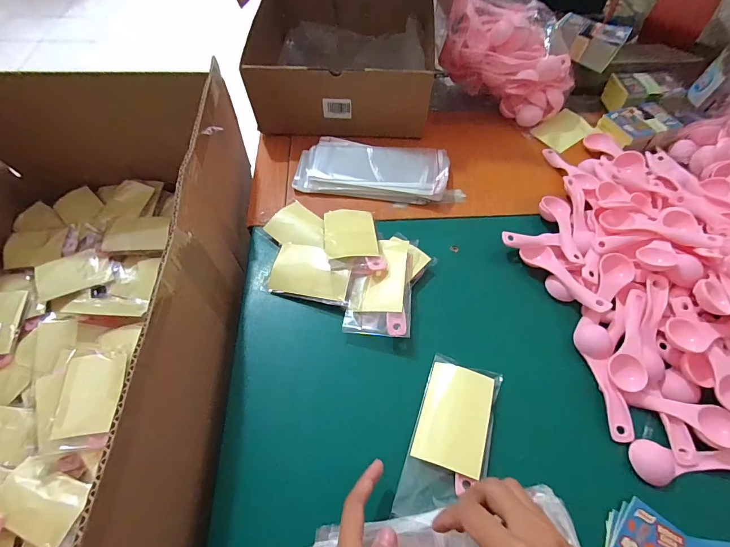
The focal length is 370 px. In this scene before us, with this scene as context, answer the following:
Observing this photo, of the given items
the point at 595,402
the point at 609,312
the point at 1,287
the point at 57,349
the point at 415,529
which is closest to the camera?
the point at 415,529

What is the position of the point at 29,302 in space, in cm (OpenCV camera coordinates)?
(-46.5, 4.0, 51.0)

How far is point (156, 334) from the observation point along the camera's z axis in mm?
268

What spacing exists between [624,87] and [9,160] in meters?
0.947

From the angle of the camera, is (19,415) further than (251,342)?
Yes

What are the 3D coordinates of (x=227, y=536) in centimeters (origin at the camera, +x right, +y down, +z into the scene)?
(-11.1, 21.3, 29.8)

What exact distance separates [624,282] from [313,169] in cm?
39.9

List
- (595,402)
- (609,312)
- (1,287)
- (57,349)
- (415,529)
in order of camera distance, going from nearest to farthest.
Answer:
1. (415,529)
2. (595,402)
3. (609,312)
4. (57,349)
5. (1,287)

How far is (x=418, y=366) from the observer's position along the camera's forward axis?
373 millimetres

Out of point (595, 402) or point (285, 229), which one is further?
point (285, 229)

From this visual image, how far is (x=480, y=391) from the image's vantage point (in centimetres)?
35.2

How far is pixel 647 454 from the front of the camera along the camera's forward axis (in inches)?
12.80

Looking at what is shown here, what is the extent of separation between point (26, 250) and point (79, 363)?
230mm

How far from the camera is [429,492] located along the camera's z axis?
30.8 cm

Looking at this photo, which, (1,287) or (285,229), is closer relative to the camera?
(285,229)

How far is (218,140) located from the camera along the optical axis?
44.3 centimetres

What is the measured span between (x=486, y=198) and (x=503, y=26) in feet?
0.862

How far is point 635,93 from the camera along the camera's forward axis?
0.568 meters

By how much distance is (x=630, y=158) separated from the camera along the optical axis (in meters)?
0.497

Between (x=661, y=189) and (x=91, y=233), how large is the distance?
797 mm

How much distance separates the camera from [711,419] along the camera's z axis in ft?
1.101

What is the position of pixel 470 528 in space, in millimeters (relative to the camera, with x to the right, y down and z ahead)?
(66, 159, 229)

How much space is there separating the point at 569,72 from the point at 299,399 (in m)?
0.591
